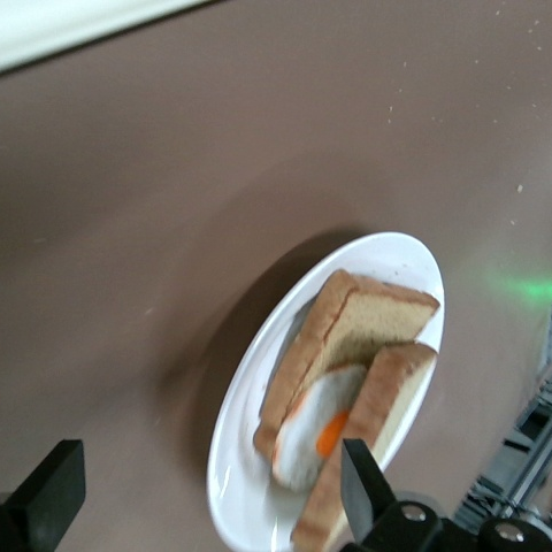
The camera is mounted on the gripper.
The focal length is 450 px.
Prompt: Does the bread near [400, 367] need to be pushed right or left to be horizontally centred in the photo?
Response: left

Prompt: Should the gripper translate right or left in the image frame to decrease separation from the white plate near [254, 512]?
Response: right

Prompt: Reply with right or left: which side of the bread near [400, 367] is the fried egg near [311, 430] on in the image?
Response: left

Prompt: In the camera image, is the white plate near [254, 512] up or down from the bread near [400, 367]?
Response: down

